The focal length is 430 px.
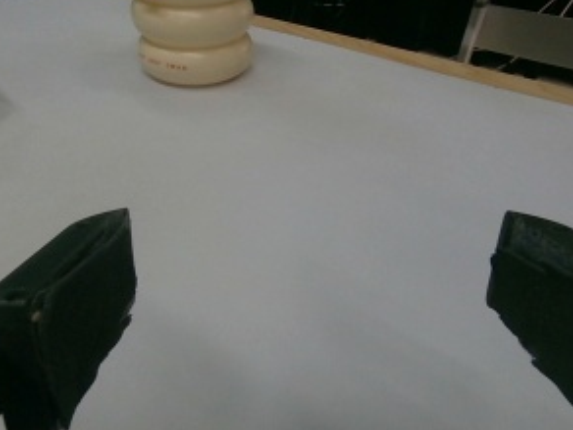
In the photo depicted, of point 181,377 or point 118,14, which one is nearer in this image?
point 181,377

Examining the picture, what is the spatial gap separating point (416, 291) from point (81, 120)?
0.858ft

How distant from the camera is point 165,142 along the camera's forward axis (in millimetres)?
293

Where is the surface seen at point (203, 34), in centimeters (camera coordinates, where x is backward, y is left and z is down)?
(-32.7, 6.5, -14.1)

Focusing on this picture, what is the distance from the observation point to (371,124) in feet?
1.066

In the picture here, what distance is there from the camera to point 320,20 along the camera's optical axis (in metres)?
1.749

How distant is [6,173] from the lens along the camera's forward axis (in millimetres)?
258

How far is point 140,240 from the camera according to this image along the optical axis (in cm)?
22.1

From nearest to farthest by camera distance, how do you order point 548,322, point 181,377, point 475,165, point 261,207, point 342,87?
point 548,322 → point 181,377 → point 261,207 → point 475,165 → point 342,87

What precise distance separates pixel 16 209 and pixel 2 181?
0.103ft

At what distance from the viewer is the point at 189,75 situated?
34.6cm

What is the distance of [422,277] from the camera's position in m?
0.212

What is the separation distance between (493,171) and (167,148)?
0.217 metres

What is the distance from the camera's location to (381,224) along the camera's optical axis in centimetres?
24.0

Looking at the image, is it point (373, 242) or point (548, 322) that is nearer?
point (548, 322)

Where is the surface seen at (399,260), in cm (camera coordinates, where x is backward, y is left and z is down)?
(-22.0, -5.7, 2.3)

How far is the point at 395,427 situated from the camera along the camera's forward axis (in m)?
0.158

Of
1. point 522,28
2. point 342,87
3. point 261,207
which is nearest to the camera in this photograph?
point 261,207

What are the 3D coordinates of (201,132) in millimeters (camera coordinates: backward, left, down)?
(-305, 62, -60)

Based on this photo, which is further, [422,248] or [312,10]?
[312,10]

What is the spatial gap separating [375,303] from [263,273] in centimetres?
5.4

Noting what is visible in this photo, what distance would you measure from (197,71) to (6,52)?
0.216m

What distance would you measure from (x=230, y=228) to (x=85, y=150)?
0.127m
